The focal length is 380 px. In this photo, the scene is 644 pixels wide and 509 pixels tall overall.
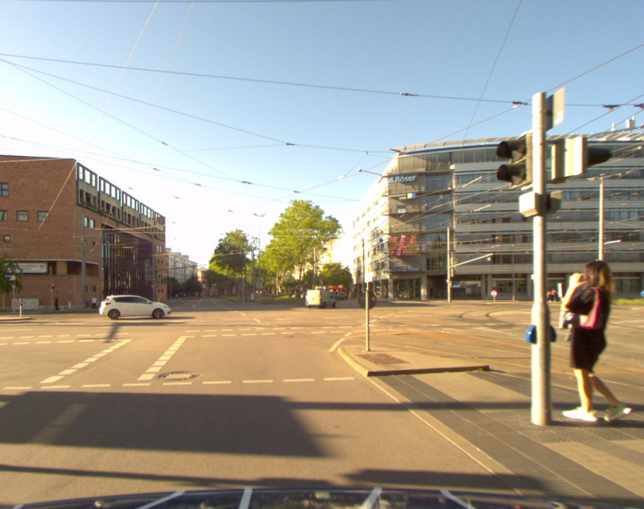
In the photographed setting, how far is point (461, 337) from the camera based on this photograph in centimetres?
1401

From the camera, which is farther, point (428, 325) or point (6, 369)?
point (428, 325)

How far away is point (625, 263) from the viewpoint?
7019 cm

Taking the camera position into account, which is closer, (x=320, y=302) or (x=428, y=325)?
(x=428, y=325)

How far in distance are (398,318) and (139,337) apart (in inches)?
593

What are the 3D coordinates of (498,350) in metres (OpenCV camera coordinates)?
(4.55, 2.59, 10.97)

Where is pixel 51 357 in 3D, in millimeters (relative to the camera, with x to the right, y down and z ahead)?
(-7445, 2788, 9163)

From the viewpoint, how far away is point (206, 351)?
10.1 meters

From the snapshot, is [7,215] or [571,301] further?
[7,215]

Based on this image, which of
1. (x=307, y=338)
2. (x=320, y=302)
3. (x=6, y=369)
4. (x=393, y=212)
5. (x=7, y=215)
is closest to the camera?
(x=6, y=369)

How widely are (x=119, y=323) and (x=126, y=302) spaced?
2.66 meters

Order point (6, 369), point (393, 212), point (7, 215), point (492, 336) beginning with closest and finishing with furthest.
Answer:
point (6, 369) < point (492, 336) < point (7, 215) < point (393, 212)

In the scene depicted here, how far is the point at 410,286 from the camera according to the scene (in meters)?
75.6

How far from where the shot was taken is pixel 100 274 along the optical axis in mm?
53038

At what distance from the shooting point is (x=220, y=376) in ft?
23.4

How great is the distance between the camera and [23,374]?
7107 mm

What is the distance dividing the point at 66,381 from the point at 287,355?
514 centimetres

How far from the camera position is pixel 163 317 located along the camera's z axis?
76.1 feet

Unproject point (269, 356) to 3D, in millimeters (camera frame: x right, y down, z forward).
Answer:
(-1368, 2619, 9550)

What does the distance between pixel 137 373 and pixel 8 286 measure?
147 ft

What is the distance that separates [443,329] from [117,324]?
1588cm

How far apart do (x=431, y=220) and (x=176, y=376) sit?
65915mm

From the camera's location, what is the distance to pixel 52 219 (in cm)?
4585
